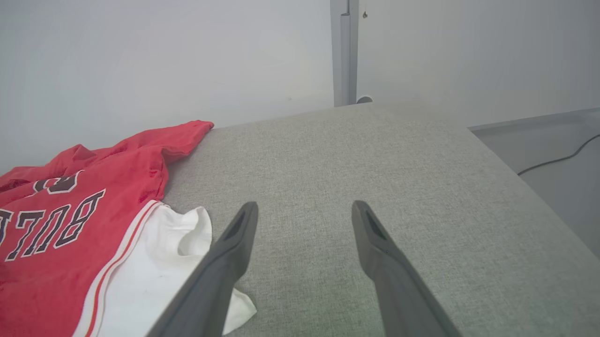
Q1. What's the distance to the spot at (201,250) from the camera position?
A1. ~20.5 cm

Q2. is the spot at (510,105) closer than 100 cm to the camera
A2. yes

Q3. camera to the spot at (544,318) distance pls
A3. ~14.3 cm

